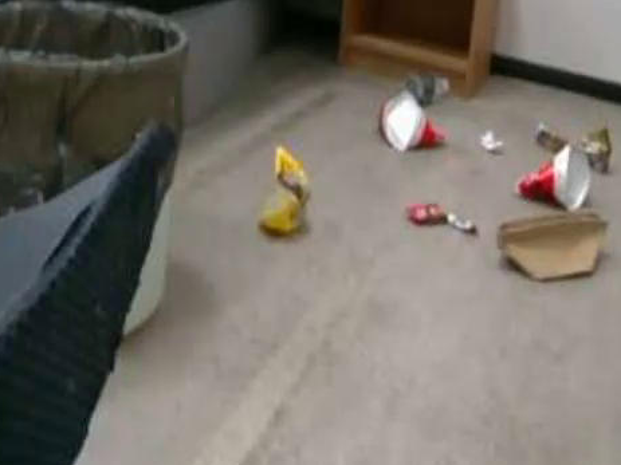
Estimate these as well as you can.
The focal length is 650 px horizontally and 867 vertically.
| the surface at (227, 207) camera range | 1.1 meters. |
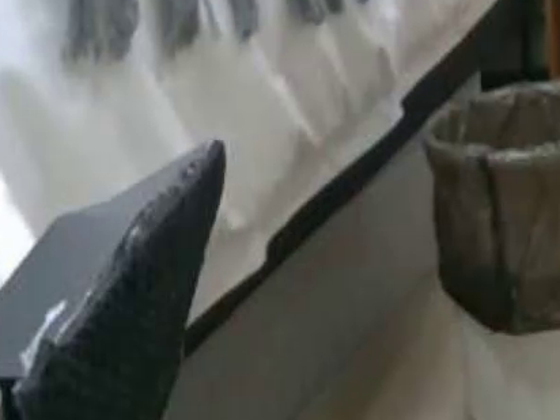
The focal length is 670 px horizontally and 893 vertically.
| the surface at (415, 70) camera range | 0.9 meters. |
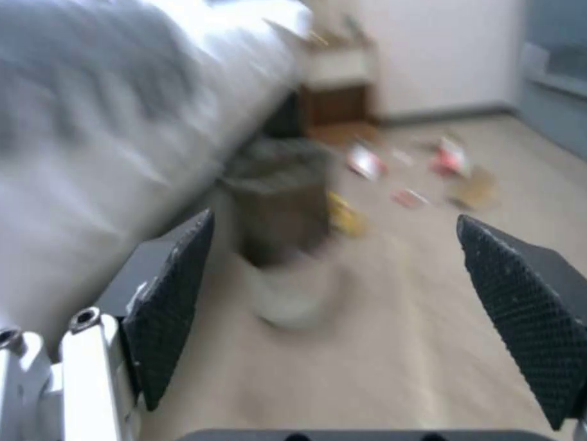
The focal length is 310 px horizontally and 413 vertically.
| the surface at (160, 33) camera range | 0.6 meters. |
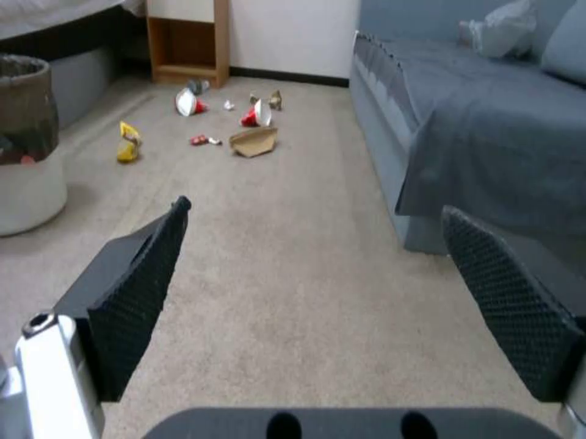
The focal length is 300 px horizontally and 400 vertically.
| the surface at (63, 251) camera range | 0.6 meters. |
